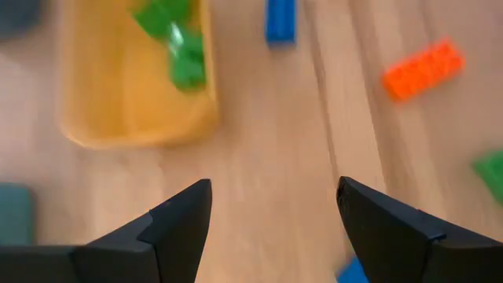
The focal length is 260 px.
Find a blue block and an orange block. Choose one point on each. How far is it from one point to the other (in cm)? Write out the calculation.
Blue block: at (281, 16), depth ~ 27.7 cm
Orange block: at (435, 64), depth ~ 24.4 cm
Offset across the image ~ 15.8 cm
Depth offset = 27.7 - 24.4 = 3.3 cm
Total distance = sqrt(offset across the image**2 + depth offset**2) = sqrt(15.8**2 + 3.3**2) = 16.1 cm
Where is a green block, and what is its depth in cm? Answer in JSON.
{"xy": [488, 166], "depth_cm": 22.8}
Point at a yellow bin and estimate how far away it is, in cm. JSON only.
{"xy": [124, 108], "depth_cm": 30.7}
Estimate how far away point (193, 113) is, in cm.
29.6
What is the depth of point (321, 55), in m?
0.282
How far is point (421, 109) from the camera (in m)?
0.256
